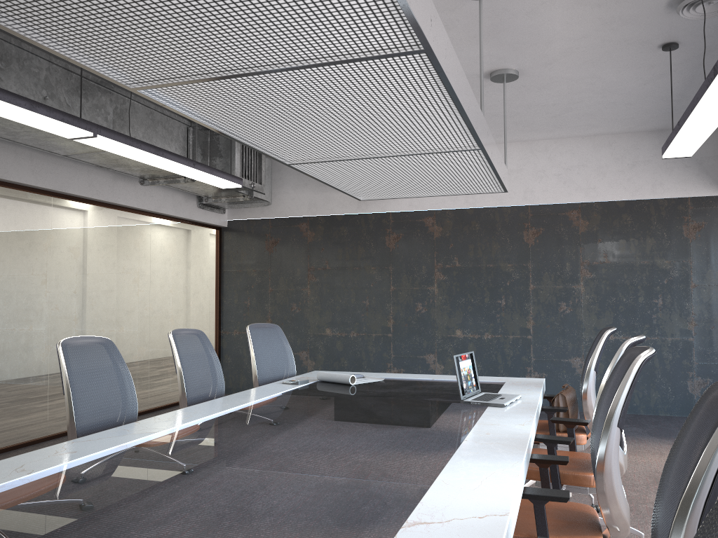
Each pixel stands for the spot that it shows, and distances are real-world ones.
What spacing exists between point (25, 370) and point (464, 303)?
501 centimetres

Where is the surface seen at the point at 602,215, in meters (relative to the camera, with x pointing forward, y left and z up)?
(7.53, -2.95, 0.65)

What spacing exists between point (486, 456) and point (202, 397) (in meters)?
2.35

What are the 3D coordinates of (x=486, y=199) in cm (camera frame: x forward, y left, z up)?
(797, -163, 89)

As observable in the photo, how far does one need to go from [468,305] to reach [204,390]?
453 centimetres

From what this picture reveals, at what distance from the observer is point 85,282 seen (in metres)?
6.59

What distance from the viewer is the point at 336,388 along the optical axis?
429 centimetres

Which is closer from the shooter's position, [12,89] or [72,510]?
[72,510]

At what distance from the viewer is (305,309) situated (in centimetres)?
869

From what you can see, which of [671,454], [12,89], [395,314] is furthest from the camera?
[395,314]

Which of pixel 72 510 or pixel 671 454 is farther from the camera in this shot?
pixel 72 510

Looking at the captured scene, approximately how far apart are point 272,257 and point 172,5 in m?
6.94

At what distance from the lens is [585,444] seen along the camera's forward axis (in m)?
4.22

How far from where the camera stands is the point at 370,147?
12.8ft

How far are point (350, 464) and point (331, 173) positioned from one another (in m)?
2.81

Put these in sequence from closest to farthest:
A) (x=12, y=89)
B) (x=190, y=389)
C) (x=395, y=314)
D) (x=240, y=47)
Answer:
1. (x=240, y=47)
2. (x=190, y=389)
3. (x=12, y=89)
4. (x=395, y=314)

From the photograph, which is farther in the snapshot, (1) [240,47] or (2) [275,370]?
(2) [275,370]

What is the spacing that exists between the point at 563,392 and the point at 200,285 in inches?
227

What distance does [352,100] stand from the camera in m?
2.99

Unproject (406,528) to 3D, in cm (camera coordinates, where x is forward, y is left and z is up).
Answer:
(164, -13, -69)

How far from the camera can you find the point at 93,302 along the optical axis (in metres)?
6.69

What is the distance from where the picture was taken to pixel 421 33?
86.4 inches

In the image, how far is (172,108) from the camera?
3.04 m
